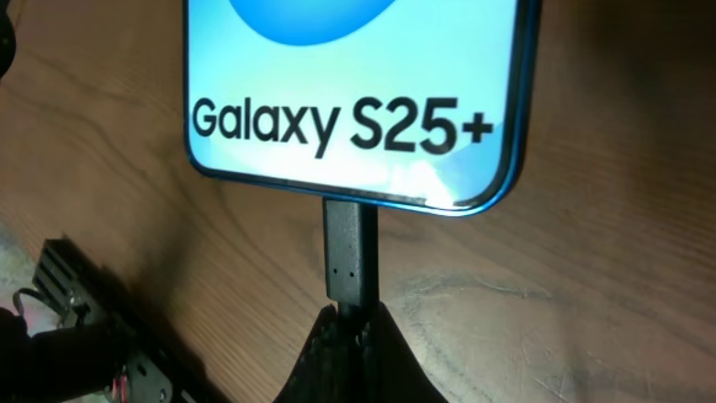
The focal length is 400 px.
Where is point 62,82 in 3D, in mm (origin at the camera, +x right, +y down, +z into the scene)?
(-434, -174, 559)

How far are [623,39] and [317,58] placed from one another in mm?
223

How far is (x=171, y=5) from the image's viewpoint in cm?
43.0

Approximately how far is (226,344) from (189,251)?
0.10 metres

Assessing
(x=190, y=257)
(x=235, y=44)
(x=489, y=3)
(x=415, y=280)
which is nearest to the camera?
(x=489, y=3)

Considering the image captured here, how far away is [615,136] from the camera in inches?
8.57

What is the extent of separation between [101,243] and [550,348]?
482 mm

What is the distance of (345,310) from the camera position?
0.08 meters

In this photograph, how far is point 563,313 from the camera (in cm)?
22.2

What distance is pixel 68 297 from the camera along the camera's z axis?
1.462ft

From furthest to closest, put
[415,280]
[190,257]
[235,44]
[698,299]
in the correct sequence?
[190,257] → [415,280] → [698,299] → [235,44]

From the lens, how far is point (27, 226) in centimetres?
57.1

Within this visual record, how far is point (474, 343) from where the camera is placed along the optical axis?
24.3 cm

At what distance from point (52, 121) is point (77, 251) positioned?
0.22 m

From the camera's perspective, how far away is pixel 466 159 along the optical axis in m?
0.06

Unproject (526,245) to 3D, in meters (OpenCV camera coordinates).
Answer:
(0.097, 0.025, 0.234)

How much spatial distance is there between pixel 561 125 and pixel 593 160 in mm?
26

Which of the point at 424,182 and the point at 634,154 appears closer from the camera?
the point at 424,182

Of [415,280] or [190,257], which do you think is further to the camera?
[190,257]

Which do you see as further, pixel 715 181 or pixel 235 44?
pixel 715 181

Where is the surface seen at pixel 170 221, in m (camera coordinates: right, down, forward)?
(-0.195, 0.021, 0.406)

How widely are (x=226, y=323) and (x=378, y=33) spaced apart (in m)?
0.34

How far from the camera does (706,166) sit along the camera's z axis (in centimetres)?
19.9
